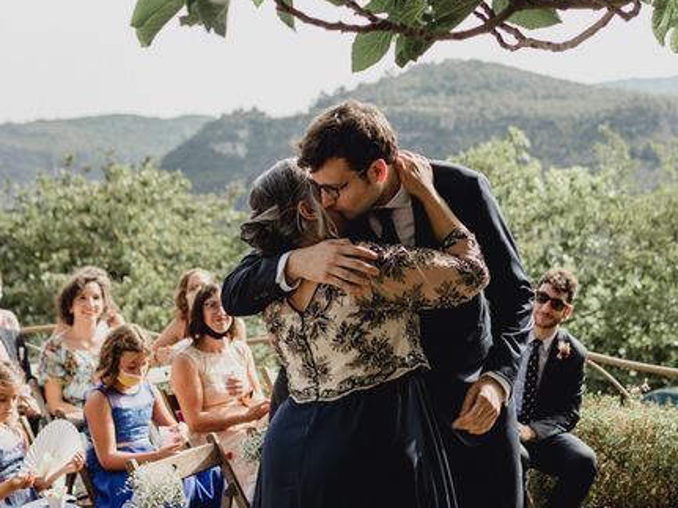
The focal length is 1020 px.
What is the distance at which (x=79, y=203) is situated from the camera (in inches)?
1075

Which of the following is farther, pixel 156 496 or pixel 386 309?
pixel 156 496

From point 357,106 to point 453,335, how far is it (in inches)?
27.4

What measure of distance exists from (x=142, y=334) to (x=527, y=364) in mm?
2093

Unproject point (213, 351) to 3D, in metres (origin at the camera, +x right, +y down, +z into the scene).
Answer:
(-0.69, 0.53, 5.63)

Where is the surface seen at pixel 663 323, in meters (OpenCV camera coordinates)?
(5.71, 1.22, 17.82)

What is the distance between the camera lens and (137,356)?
5335 millimetres

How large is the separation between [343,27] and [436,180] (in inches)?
61.1

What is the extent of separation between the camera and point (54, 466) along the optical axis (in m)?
4.91

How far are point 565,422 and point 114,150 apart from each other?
24632 mm

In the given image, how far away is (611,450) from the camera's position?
5929 millimetres

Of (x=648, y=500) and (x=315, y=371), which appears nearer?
(x=315, y=371)

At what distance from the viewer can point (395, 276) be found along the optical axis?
249 cm

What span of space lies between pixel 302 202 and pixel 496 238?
0.62m

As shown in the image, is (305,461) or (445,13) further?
(305,461)

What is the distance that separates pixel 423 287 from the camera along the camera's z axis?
8.16ft

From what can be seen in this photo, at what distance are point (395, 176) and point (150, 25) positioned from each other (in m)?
1.62

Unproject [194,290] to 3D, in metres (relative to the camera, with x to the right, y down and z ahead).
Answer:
(-0.88, 0.22, 6.28)

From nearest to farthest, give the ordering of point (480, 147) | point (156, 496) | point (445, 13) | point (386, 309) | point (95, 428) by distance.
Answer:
1. point (445, 13)
2. point (386, 309)
3. point (156, 496)
4. point (95, 428)
5. point (480, 147)

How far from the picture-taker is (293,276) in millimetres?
2562

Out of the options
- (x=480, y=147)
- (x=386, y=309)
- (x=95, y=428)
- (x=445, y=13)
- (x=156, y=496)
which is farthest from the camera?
(x=480, y=147)

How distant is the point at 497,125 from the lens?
77.8 metres

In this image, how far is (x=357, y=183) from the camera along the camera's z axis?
249 cm
